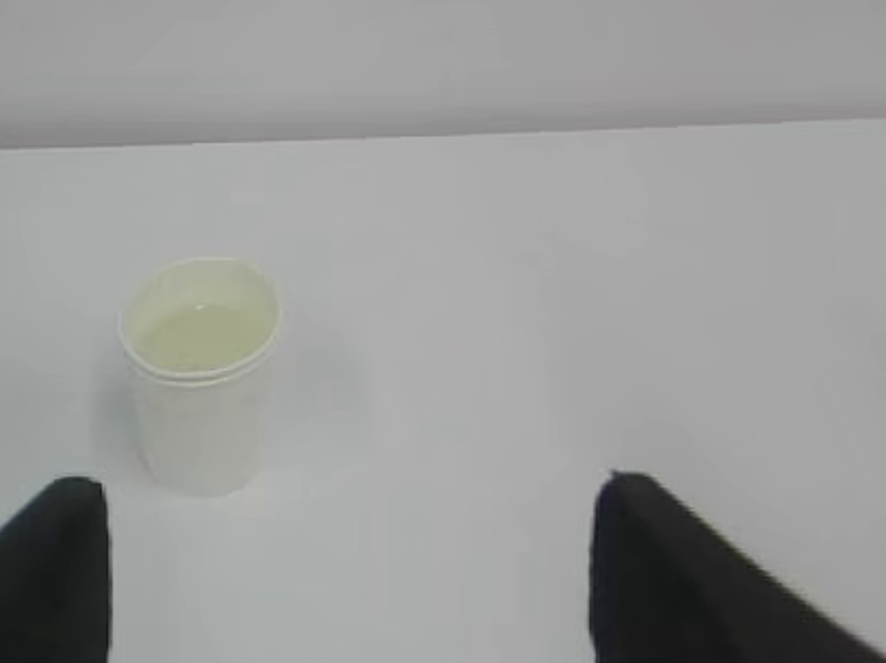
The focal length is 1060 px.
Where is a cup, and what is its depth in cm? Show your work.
Pixel: (198, 330)
Edges: (200, 258), (200, 495)
Apparent size = 495 - 258 = 237 px
Actual size: about 9.6 cm
Depth = focal length * actual size / apparent size = 1060 * 9.6 / 237 = 42.9 cm
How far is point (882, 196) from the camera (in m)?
0.654
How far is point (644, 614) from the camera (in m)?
0.101
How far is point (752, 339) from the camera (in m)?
0.538
